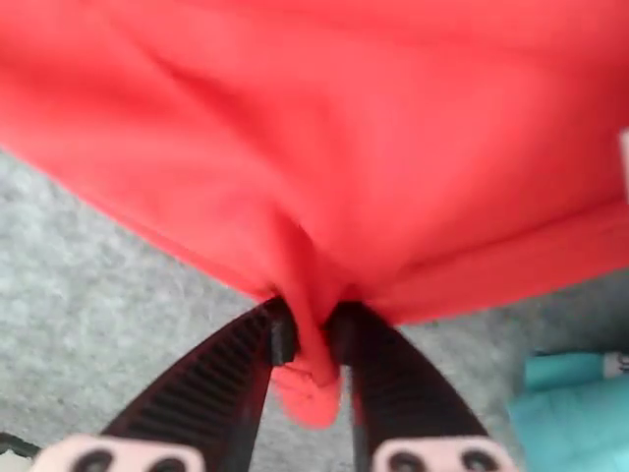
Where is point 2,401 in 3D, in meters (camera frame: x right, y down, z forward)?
(-0.119, 0.061, 0.162)

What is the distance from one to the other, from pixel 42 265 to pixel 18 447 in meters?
0.101

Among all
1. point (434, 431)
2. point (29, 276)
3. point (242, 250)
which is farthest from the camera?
point (29, 276)

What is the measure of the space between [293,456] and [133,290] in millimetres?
82

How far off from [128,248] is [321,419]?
78mm

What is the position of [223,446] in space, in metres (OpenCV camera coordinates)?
(-0.018, 0.037, 0.079)

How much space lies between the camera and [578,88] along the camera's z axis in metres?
0.082

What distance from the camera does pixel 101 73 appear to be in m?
0.090

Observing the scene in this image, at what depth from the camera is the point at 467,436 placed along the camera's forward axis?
0.258 feet

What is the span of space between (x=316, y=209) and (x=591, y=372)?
0.271 ft

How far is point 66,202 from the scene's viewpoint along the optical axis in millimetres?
110

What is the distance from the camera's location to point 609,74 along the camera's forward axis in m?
0.080

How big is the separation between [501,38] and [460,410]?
0.069 m

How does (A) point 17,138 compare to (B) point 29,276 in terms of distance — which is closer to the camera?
(A) point 17,138

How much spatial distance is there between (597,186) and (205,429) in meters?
0.091

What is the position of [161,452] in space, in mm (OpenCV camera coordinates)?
(-26, 35, 72)

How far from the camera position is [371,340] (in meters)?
0.103

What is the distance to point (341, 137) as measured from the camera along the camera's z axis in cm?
9.2

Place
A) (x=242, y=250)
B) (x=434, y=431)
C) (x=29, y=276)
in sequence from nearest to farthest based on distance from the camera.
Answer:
(x=434, y=431) < (x=242, y=250) < (x=29, y=276)

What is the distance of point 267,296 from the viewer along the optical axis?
115 millimetres

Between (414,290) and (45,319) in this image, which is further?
(45,319)

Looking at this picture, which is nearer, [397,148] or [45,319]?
[397,148]

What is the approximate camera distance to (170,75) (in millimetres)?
88
